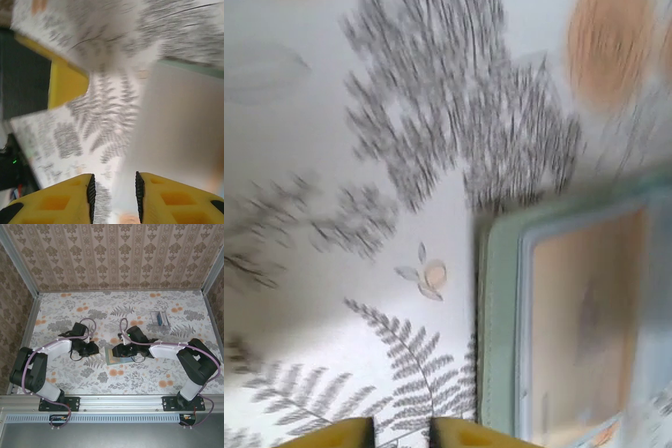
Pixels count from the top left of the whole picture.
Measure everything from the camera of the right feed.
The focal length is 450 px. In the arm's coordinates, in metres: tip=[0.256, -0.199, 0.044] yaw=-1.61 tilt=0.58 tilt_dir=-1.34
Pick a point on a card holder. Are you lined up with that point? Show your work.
Card holder: at (598, 317)
Spot straight below the gripper: (337, 371)
Offset right in the image ≈ 0.095 m
Offset up in the image ≈ -0.003 m
Image right, in the arm's axes = (cos(yaw), sin(yaw)) = (cos(-1.61), sin(-1.61)) = (-0.039, -0.999)
Image up, in the arm's axes = (-sin(yaw), cos(yaw)) = (0.999, -0.039)
Move = offset right · image right + offset up · image up = 0.095 · (-0.039, -0.999) + (-0.003) · (0.999, -0.039) = (-0.007, -0.095) m
Goal = tip + move = (0.256, -0.199) + (-0.007, -0.095) = (0.249, -0.294) m
Length of the move = √((-0.007)² + (-0.095)²) = 0.095 m
Lined up (within 0.02 m)? 0.095 ≥ 0.02, so no
